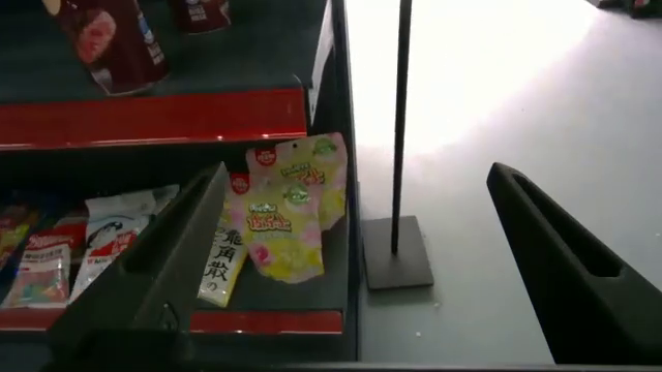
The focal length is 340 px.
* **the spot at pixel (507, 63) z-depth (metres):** 2.0
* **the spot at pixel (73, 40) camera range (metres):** 0.3
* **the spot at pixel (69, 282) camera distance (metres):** 0.6
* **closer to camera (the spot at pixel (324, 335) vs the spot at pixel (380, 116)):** spot at pixel (324, 335)
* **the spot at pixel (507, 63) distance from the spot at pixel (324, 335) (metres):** 2.0
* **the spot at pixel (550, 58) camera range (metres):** 2.0
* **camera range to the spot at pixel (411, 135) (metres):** 1.7
